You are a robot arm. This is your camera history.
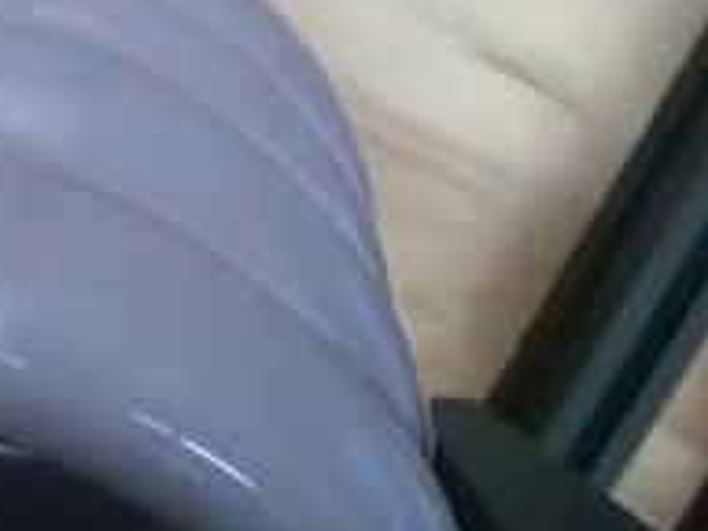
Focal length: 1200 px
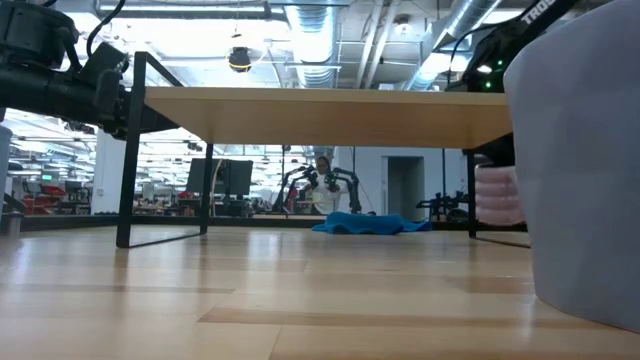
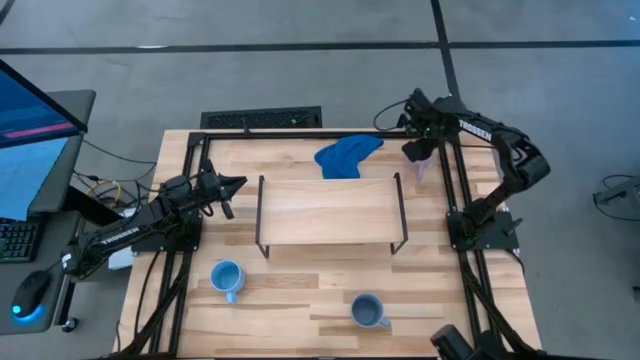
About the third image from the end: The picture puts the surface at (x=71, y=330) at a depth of 6.1cm.
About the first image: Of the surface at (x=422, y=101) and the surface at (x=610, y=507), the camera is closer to the surface at (x=610, y=507).
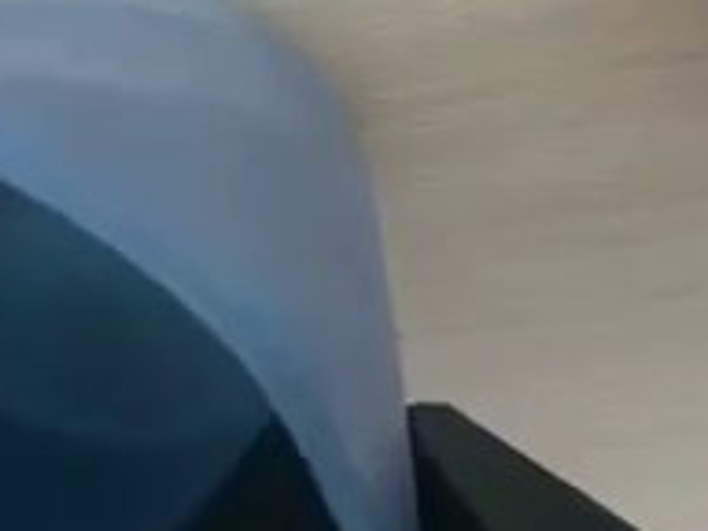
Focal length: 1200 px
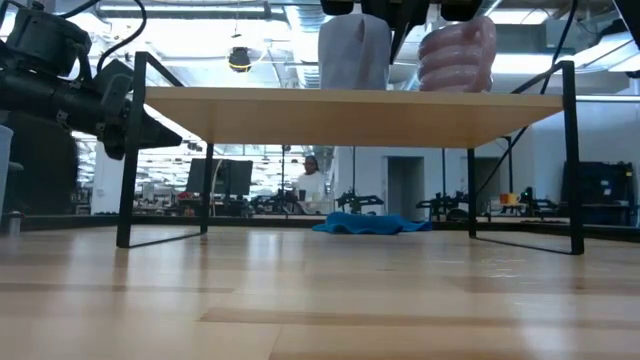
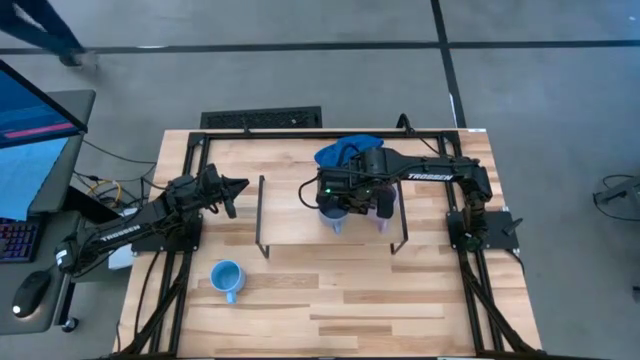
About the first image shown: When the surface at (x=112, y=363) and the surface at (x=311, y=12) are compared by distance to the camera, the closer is the surface at (x=112, y=363).
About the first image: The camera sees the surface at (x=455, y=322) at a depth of 23.0cm.
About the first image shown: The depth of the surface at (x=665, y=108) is 23.0cm.
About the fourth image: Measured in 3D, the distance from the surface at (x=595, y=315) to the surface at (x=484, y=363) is 1.7cm.
